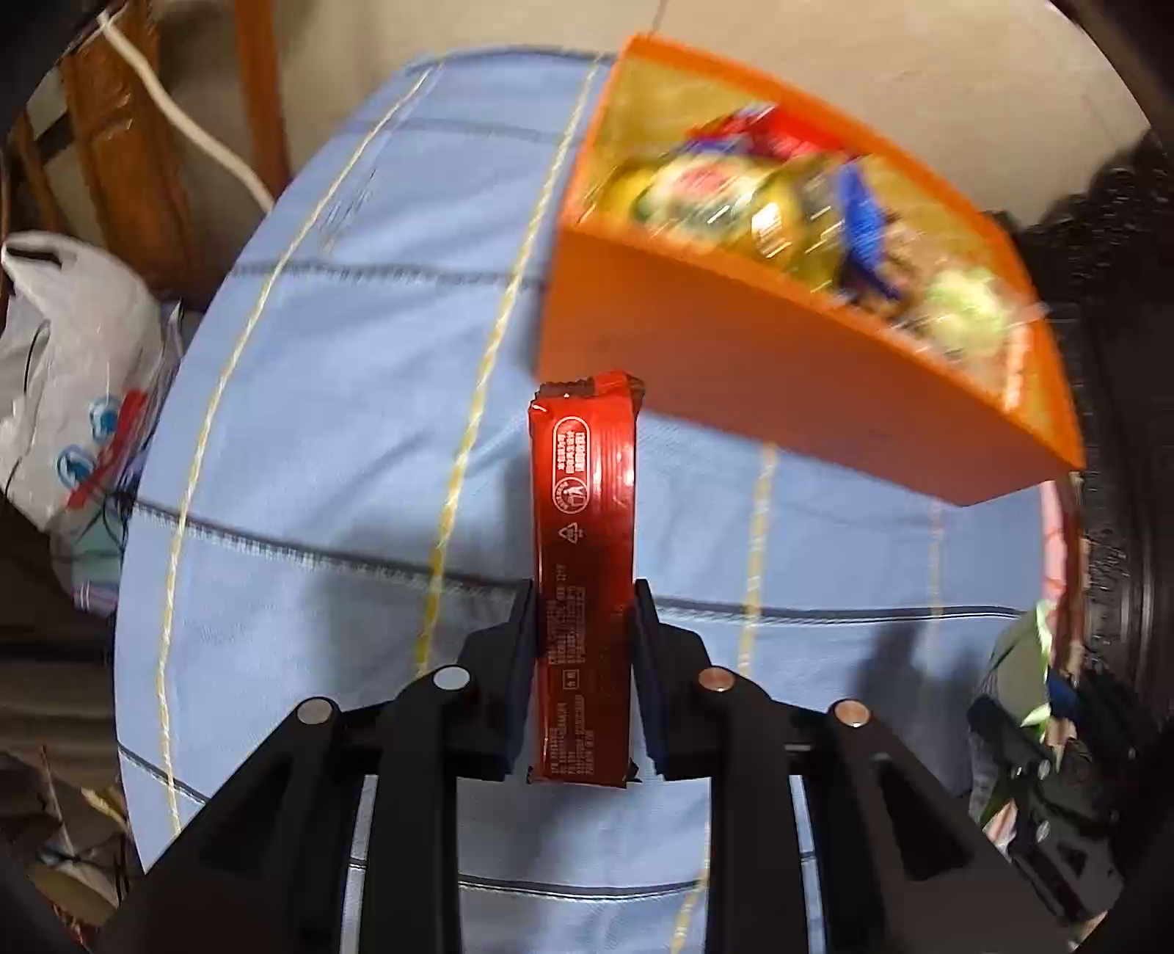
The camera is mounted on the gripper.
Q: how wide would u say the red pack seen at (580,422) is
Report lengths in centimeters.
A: about 2.5cm
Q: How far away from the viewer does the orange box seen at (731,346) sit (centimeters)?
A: about 15.8cm
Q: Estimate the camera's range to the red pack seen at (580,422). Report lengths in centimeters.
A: about 11.8cm
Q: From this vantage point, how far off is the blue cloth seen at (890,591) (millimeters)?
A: about 242mm
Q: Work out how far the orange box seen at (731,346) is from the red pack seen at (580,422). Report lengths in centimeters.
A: about 7.9cm
